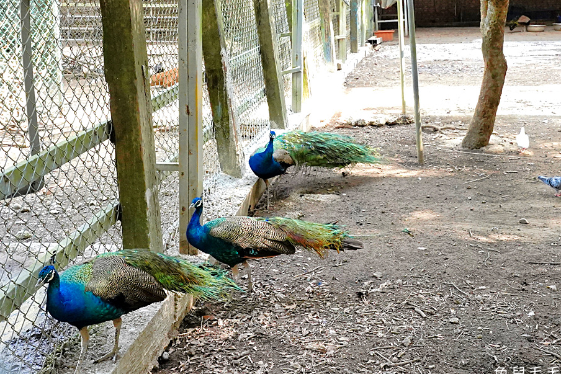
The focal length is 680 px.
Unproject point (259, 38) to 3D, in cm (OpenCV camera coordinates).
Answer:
(-21, -143, 647)

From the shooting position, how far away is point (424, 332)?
340cm

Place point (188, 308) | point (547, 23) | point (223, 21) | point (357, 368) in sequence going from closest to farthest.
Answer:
point (357, 368)
point (188, 308)
point (223, 21)
point (547, 23)

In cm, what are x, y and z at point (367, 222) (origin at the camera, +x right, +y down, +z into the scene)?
(63, 26, 503)

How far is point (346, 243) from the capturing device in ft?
13.7

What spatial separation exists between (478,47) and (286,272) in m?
15.1

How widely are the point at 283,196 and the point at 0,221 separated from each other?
2256 mm

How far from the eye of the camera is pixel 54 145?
2.69 metres

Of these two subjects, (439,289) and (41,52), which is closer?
(41,52)

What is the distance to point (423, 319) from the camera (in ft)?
11.6

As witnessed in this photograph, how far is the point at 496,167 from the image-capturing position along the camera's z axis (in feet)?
21.4

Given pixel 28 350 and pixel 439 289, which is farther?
pixel 439 289

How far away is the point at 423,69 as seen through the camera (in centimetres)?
1380

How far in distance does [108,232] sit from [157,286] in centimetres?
67

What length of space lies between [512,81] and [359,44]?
569cm

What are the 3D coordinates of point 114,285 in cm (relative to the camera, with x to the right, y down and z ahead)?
(-64, 38, 261)

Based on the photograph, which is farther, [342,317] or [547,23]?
[547,23]

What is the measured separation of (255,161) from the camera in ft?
17.2

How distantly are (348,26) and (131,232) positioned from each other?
1373cm

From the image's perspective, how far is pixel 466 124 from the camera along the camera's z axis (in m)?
8.47

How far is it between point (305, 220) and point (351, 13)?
1206 cm

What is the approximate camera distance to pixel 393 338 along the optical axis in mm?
3353

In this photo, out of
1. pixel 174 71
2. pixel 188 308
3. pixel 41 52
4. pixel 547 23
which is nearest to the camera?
pixel 41 52
